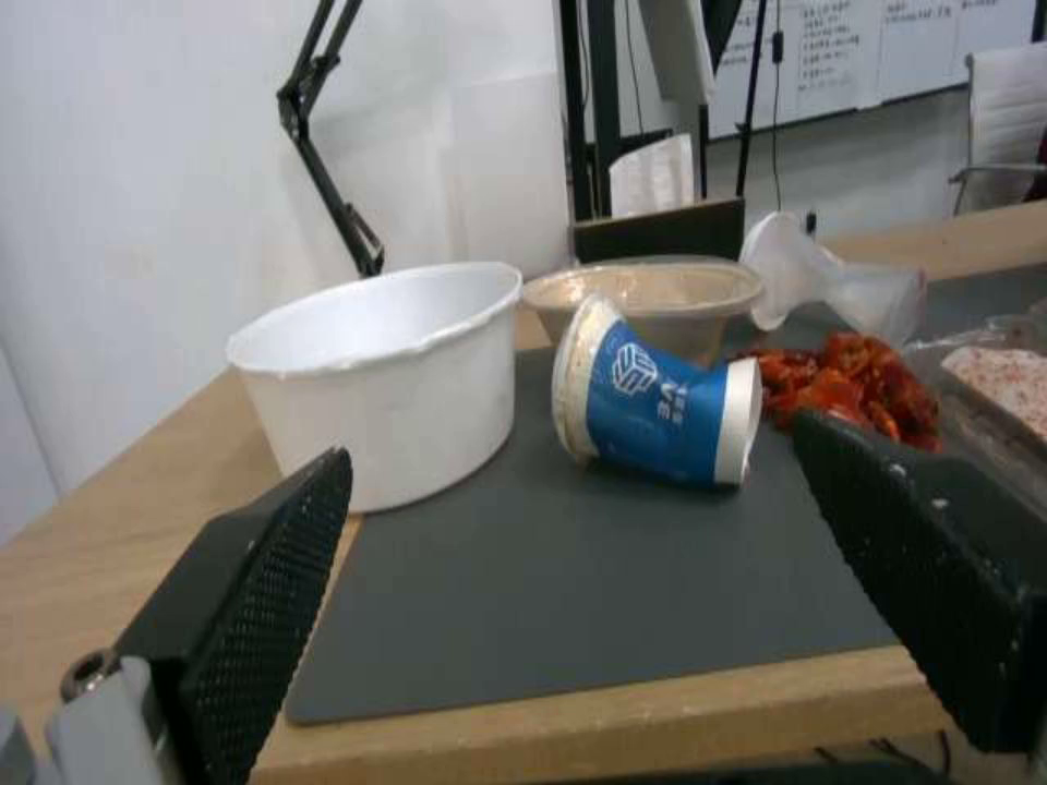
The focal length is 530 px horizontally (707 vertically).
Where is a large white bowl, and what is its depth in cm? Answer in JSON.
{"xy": [382, 360], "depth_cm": 31.9}
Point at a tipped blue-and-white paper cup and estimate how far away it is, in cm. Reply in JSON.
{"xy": [654, 397], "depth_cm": 31.2}
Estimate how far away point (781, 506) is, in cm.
30.4
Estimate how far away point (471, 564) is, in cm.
31.3
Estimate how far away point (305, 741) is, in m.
0.241
